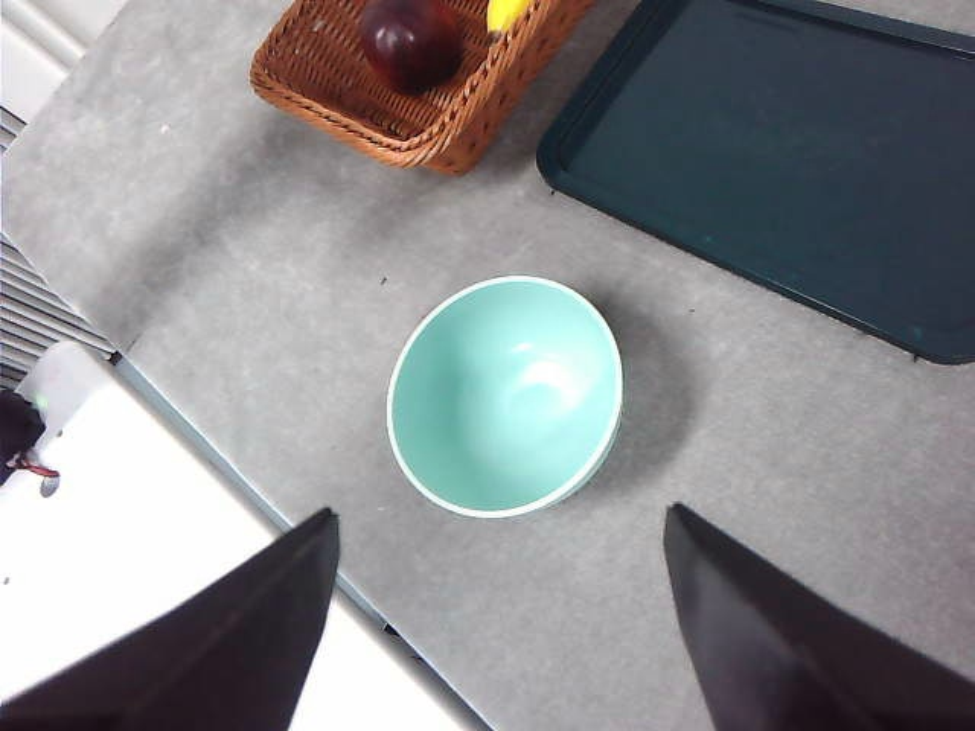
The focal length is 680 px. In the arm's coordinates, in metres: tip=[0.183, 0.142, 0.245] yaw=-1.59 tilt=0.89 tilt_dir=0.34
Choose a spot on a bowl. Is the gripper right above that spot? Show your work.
Bowl: pixel (506, 393)
Spot straight below the gripper: (696, 628)
Gap right in the image ≈ -0.086 m
Gap up in the image ≈ 0.121 m
Image right, in the arm's axes = (cos(yaw), sin(yaw)) = (cos(-1.59), sin(-1.59)) = (-0.019, -1.000)
Image up, in the arm's axes = (-sin(yaw), cos(yaw)) = (1.000, -0.019)
Move = gap right · image right + gap up · image up = -0.086 · (-0.019, -1.000) + 0.121 · (1.000, -0.019) = (0.123, 0.084) m
Target = tip + move = (0.183, 0.142) + (0.123, 0.084) = (0.306, 0.226) m
Distance to move = √(0.123² + 0.084²) = 0.149 m
Lined up (within 0.02 m)? 0.149 ≥ 0.02, so no
